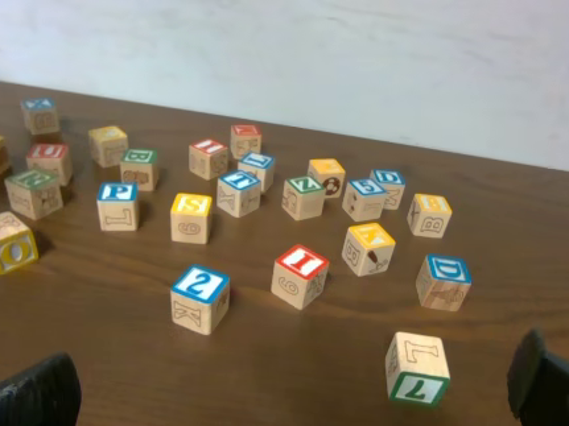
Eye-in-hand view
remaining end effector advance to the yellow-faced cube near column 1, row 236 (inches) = 7.6
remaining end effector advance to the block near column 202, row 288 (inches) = 6.6
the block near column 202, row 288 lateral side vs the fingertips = left
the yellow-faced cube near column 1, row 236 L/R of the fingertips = left
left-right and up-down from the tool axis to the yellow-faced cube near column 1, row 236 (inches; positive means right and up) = -7.9, -2.0
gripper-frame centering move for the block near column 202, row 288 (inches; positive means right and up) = -2.3, -3.0
